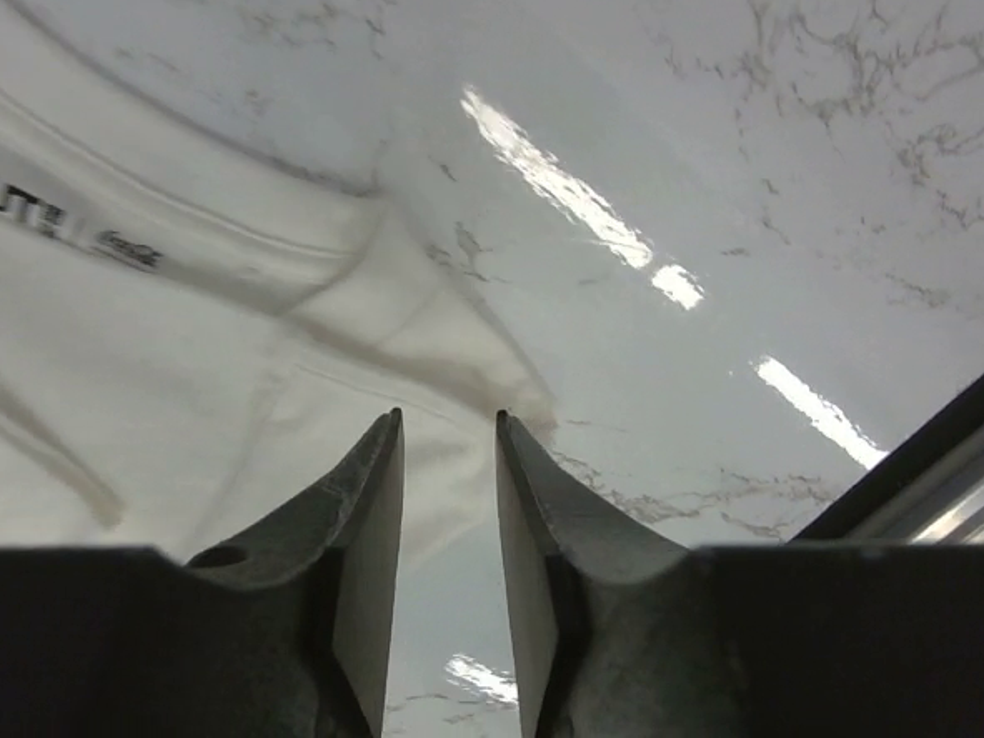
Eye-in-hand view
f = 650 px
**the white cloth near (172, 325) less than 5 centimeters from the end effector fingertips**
No

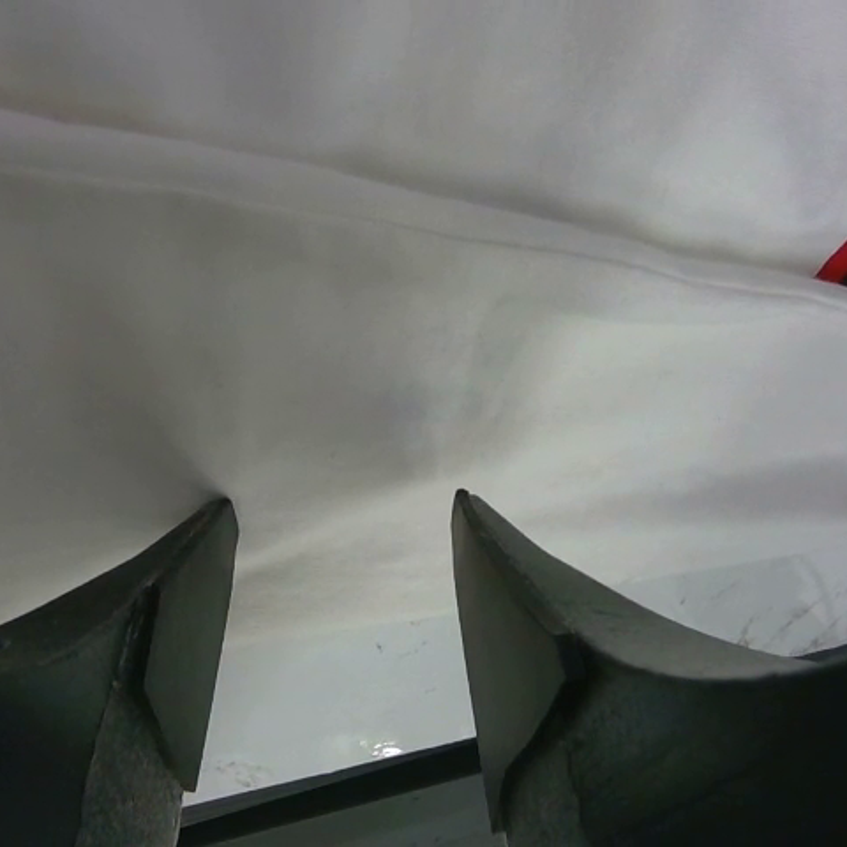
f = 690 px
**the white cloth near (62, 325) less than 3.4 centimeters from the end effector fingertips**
No

